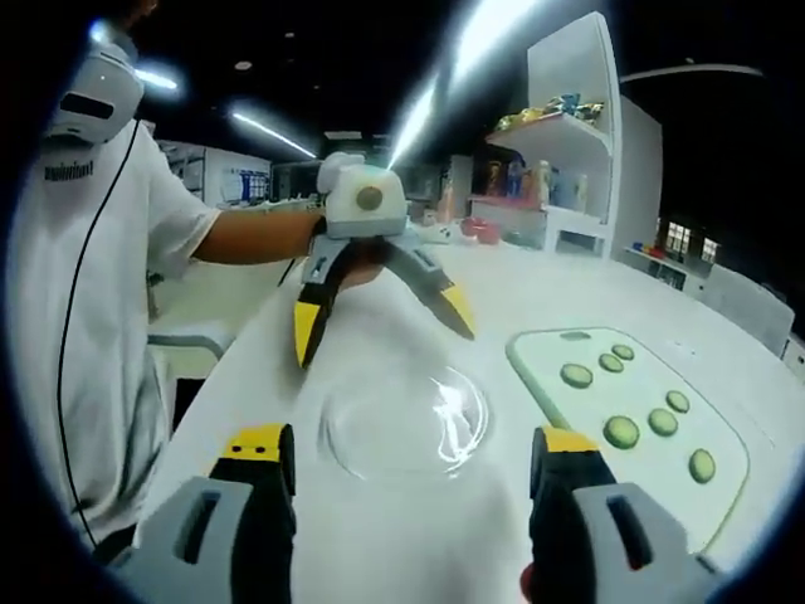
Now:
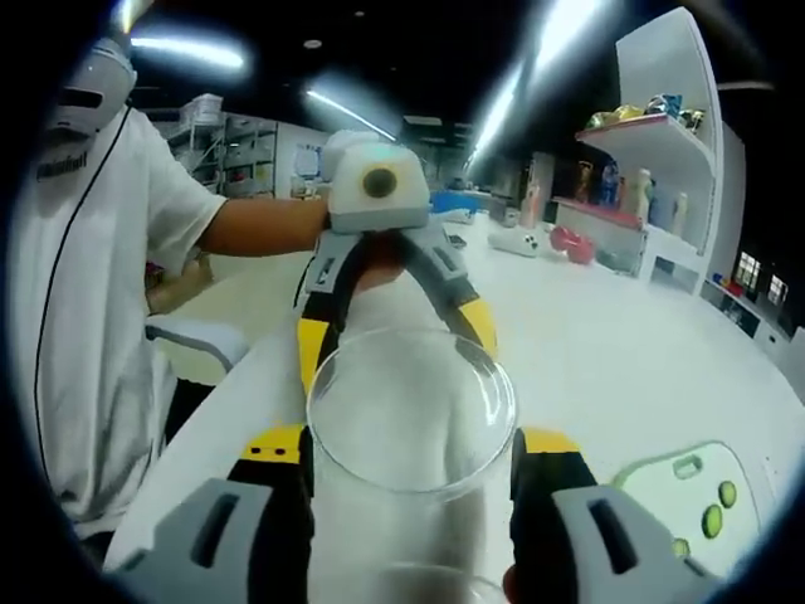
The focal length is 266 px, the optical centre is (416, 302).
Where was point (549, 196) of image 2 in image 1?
[468, 195]
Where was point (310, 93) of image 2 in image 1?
[236, 116]
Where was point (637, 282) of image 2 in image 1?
[544, 253]
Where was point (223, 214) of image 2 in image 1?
[219, 225]
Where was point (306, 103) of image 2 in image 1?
[232, 126]
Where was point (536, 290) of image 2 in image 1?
[449, 262]
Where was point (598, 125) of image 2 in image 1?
[505, 127]
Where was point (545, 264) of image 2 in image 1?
[460, 248]
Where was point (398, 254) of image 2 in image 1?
moved
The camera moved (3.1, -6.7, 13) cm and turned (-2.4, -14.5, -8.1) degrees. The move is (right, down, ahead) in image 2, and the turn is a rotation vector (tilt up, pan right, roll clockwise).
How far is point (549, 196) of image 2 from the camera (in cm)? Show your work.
Match in image 1: (468, 195)
Lens distortion: too large to triangulate
Estimated depth ≈ 548.9 cm
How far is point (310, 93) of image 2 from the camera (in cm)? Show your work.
Match in image 1: (236, 116)
Lens distortion: too large to triangulate
Estimated depth ≈ 353.2 cm
